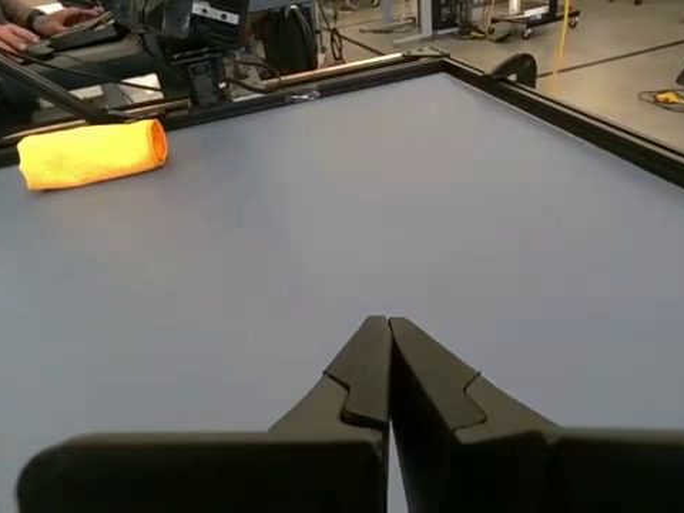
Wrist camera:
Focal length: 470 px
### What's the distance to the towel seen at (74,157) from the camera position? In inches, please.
Around 22 inches

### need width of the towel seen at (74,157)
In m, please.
Around 0.07 metres

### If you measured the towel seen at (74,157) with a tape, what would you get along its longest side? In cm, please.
Around 17 centimetres

